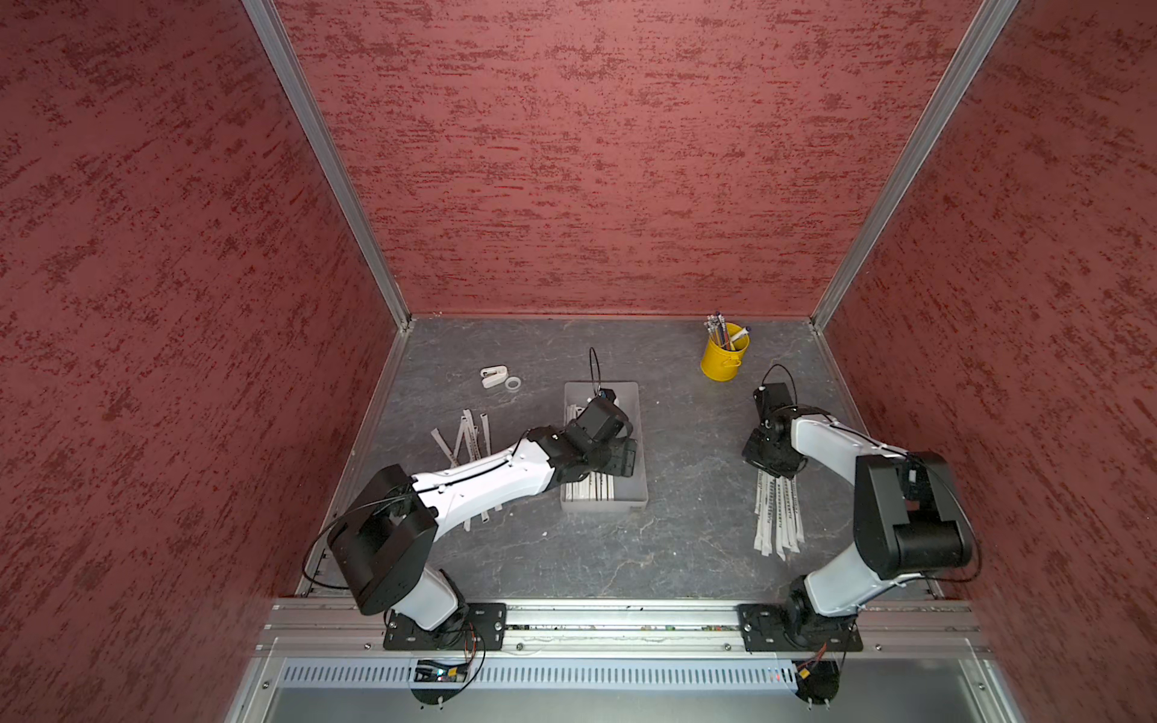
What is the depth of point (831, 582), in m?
0.605
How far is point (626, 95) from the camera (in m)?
0.814
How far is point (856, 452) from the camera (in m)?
0.539
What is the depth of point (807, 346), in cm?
119.0
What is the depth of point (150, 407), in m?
0.555
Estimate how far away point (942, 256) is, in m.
0.843
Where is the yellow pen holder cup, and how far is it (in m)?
(721, 364), 1.045 m
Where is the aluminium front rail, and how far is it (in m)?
(896, 625), 0.774 m
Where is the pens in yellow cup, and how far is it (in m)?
(715, 322), 0.976 m
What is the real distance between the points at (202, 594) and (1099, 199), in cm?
135.8
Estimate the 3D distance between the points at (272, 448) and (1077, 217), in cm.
129.5
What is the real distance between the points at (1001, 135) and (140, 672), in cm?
147.0
